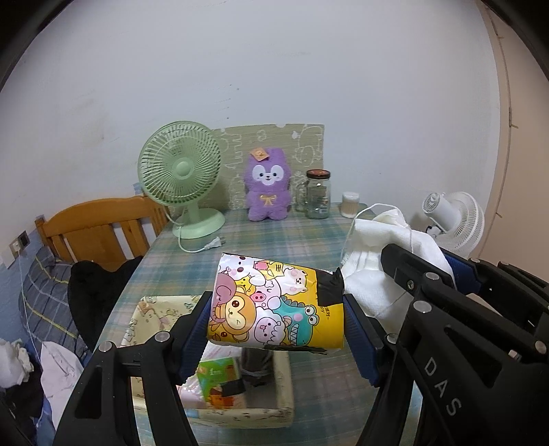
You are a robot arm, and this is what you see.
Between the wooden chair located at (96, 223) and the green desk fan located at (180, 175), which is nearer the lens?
the green desk fan
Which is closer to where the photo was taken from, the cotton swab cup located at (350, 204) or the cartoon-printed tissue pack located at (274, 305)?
the cartoon-printed tissue pack
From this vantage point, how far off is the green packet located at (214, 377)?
roughly 7.7 inches
